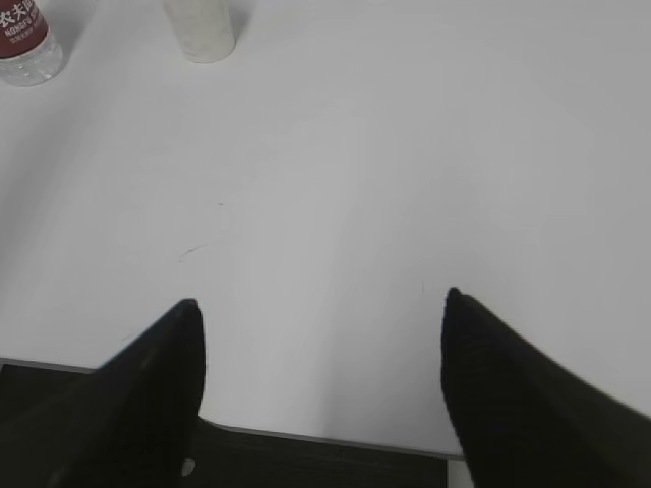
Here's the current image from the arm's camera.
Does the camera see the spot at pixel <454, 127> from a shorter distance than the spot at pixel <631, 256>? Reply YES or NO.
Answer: NO
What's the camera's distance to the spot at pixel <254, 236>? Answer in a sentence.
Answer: I'd estimate 15.5 inches.
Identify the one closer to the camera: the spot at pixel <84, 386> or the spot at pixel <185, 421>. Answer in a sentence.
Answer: The spot at pixel <84, 386> is nearer the lens.
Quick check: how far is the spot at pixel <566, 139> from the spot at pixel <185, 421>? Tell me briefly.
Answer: ~16.9 inches
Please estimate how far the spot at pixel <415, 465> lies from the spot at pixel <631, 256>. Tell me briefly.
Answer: About 8.7 inches, straight-line.
